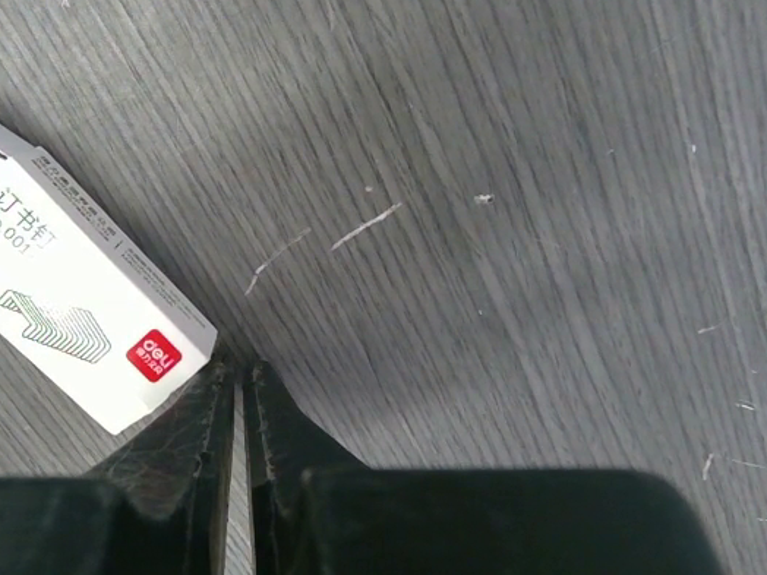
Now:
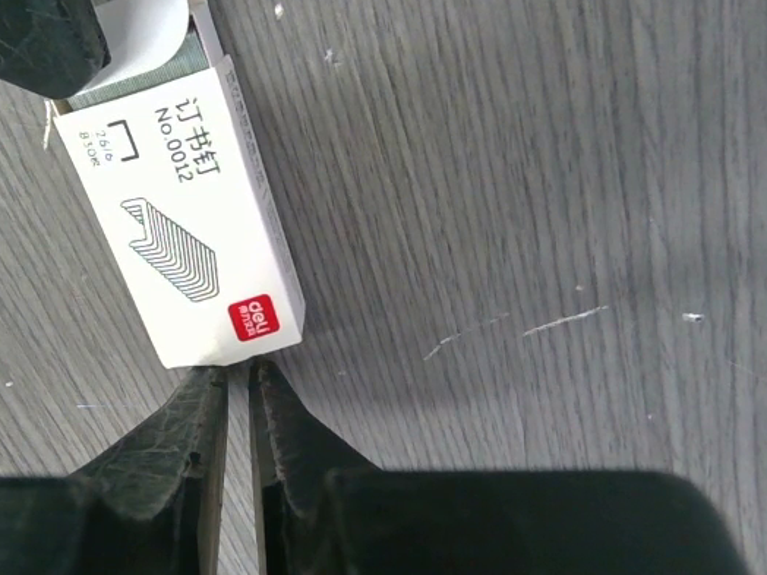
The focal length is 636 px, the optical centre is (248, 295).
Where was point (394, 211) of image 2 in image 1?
[170, 143]
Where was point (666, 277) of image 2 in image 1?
[445, 161]
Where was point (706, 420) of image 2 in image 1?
[534, 305]
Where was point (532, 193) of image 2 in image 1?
[292, 100]
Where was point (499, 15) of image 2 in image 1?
out of view
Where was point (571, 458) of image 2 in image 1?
[421, 373]
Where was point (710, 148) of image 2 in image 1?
[440, 24]
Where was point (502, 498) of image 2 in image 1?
on the gripper
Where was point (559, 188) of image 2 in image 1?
[316, 90]
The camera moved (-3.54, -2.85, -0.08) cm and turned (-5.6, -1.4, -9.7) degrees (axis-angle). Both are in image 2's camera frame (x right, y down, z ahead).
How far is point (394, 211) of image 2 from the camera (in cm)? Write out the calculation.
Same point in image 1: (170, 143)
Lens distortion: small
With the camera's turn undone = (170, 143) rotated by (5.6, 1.4, 9.7) degrees = (216, 66)
Shift in x = 216 − 394 = -178 px
Pixels from centre = 216 − 248 = -32 px
Depth = (focal length × move right − pixels from centre × move ahead) / shift = (636 × (-3.54) − (-32) × (-0.08)) / (-178) = (-2251.44 − 2.56) / (-178) = -2254 / (-178) = 12.7 cm
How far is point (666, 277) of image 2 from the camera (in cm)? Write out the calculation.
Same point in image 1: (445, 161)
Lens distortion: small
With the camera's turn undone = (445, 161) rotated by (5.6, 1.4, 9.7) degrees = (493, 131)
Shift in x = 493 − 666 = -173 px
Pixels from centre = 493 − 248 = 245 px
Depth = (focal length × move right − pixels from centre × move ahead) / shift = (636 × (-3.54) − 245 × (-0.08)) / (-173) = (-2251.44 − (-19.6)) / (-173) = -2231.84 / (-173) = 12.9 cm
